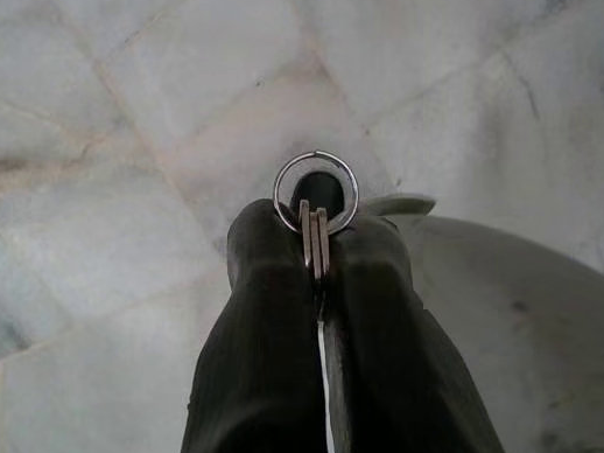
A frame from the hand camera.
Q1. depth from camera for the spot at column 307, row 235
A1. Looks like 0.086 meters.

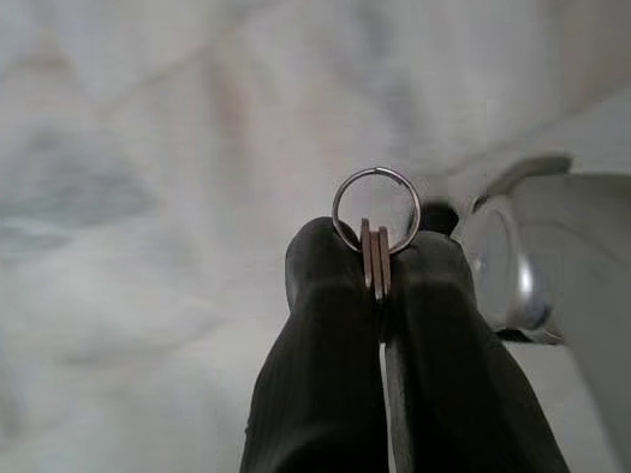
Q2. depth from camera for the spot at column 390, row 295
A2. Looks like 0.081 meters.

